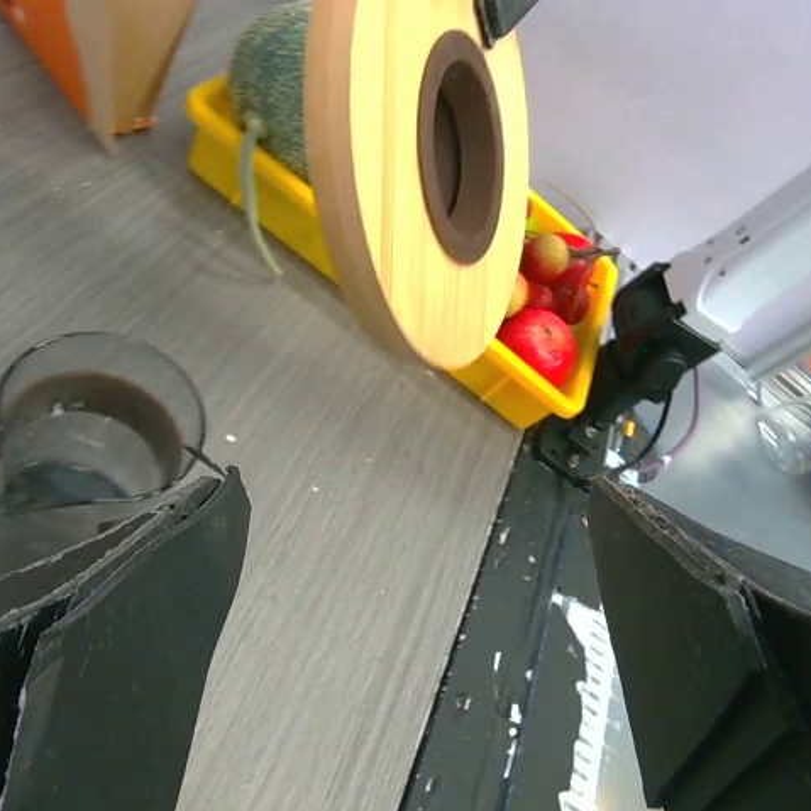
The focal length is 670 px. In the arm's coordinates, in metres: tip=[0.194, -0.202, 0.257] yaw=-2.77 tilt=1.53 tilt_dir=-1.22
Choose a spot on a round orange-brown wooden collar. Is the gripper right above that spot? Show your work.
Round orange-brown wooden collar: pixel (417, 110)
Where the gripper would land: (159, 711)
Error right in the image: about -0.025 m, after correcting for the viewing angle (in raw pixels, the point is right of the landing spot)
Error up in the image: about 0.072 m
Image right, in the arm's axes = (cos(yaw), sin(yaw)) = (cos(-2.77), sin(-2.77)) = (-0.932, -0.363)
Image up, in the arm's axes = (-sin(yaw), cos(yaw)) = (0.363, -0.932)
Move = error right * image right + error up * image up = -0.025 * (-0.932, -0.363) + 0.072 * (0.363, -0.932) = (0.049, -0.058) m
Goal = tip + move = (0.194, -0.202) + (0.049, -0.058) = (0.243, -0.260) m
Distance to move = sqrt(0.049^2 + (-0.058)^2) = 0.076 m
Lined up (within 0.02 m)? 0.076 >= 0.02, so no
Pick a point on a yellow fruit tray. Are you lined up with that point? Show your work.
Yellow fruit tray: pixel (503, 381)
Where the gripper would land: (159, 711)
Error right in the image: about 0.195 m
Error up in the image: about 0.256 m
Image right, in the arm's axes = (cos(yaw), sin(yaw)) = (cos(-2.77), sin(-2.77)) = (-0.932, -0.363)
Image up, in the arm's axes = (-sin(yaw), cos(yaw)) = (0.363, -0.932)
Move = error right * image right + error up * image up = 0.195 * (-0.932, -0.363) + 0.256 * (0.363, -0.932) = (-0.089, -0.309) m
Goal = tip + move = (0.194, -0.202) + (-0.089, -0.309) = (0.105, -0.511) m
Distance to move = sqrt((-0.089)^2 + (-0.309)^2) = 0.322 m
Lined up (within 0.02 m)? 0.322 >= 0.02, so no
